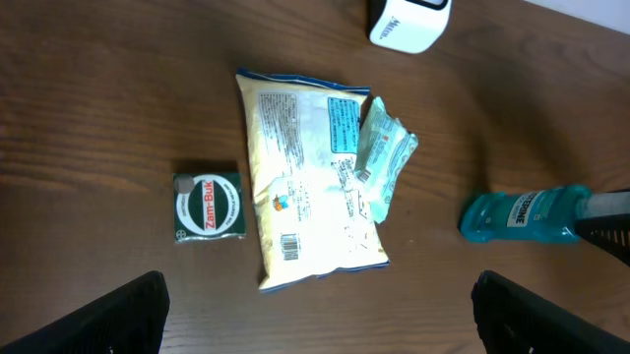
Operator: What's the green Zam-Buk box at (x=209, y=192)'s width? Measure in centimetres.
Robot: 5.9 centimetres.
